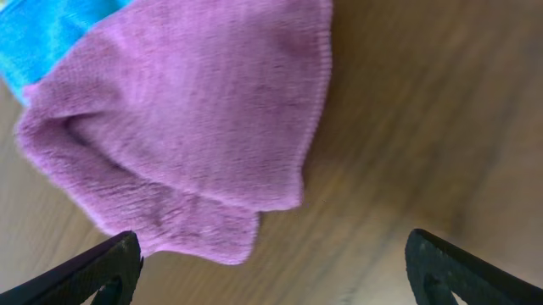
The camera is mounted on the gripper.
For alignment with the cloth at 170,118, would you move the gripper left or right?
Going by the photo, left.
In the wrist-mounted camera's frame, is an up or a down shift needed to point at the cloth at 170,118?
Shift up, then it points at the cloth at 170,118.
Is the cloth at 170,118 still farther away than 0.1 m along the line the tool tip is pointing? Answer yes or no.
no
